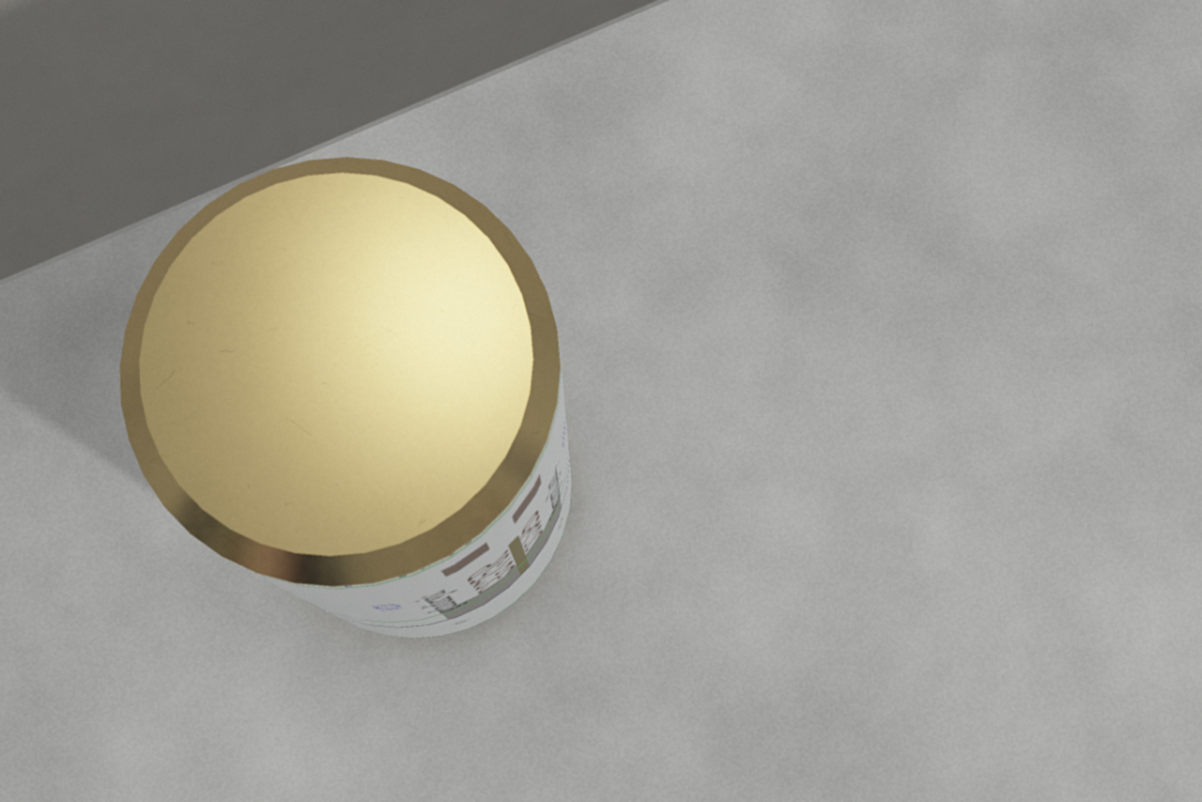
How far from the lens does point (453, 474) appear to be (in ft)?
0.791

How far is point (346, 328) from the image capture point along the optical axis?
0.245 m

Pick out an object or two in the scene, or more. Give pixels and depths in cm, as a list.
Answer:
- can [355, 394]: 24.3 cm

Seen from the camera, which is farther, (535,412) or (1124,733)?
(1124,733)

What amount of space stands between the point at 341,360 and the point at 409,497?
0.075 ft

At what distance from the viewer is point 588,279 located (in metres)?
0.374

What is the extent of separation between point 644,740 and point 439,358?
0.138 metres

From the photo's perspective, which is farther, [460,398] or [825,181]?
[825,181]

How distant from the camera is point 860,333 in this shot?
37.1cm

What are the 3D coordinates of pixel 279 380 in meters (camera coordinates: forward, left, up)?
(0.244, 0.047, 0.003)

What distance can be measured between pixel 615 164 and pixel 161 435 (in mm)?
164

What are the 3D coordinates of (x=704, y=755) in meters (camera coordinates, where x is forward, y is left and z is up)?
(0.352, -0.022, -0.075)

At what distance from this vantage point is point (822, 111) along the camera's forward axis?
0.382 m

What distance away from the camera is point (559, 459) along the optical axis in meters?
0.283

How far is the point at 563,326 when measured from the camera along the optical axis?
1.219ft

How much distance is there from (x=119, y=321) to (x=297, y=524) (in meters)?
0.151

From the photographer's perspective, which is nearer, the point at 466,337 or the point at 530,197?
the point at 466,337

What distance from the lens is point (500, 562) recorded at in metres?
0.285
